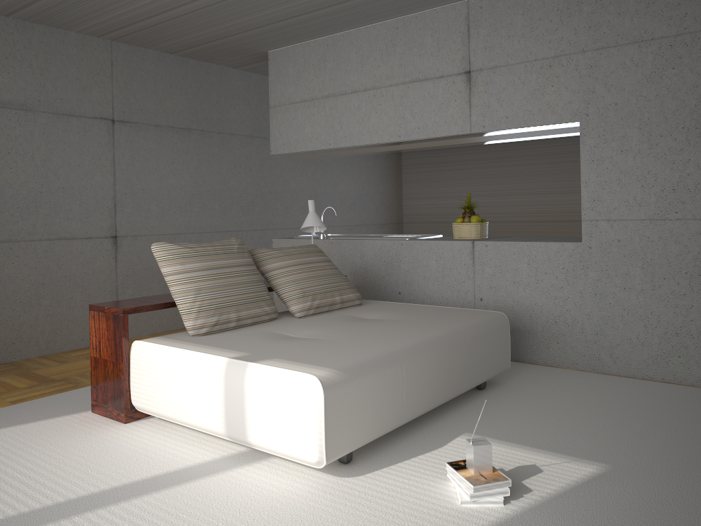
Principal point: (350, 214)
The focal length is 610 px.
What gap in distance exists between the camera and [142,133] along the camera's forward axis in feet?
21.6

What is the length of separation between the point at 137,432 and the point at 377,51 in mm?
4029

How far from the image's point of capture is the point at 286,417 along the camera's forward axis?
2.94 m

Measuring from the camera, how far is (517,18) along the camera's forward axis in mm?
5066

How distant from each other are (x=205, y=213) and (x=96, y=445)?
4.06m

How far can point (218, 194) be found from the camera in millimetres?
7414

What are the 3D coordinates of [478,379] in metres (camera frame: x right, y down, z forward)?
(0.87, 1.11, 4.08)

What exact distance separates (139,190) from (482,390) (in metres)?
4.21

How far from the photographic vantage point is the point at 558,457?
123 inches

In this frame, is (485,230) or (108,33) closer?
(485,230)

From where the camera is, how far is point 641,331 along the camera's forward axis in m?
4.51

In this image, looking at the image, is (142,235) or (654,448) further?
(142,235)

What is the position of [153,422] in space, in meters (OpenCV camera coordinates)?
(-1.23, 1.30, 3.78)

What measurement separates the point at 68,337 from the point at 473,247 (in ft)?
13.1

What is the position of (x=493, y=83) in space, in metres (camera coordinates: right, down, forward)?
(1.23, -1.13, 5.20)

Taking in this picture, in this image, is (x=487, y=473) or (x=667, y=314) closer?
(x=487, y=473)

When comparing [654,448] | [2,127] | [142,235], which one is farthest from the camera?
[142,235]

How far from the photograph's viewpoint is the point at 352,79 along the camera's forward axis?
615 centimetres

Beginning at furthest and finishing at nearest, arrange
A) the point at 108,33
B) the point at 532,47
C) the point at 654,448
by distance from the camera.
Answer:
the point at 108,33
the point at 532,47
the point at 654,448

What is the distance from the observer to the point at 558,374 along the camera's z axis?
15.4ft

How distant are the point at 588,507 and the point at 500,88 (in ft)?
11.4

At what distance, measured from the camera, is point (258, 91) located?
314 inches

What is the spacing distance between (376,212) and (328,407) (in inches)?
286
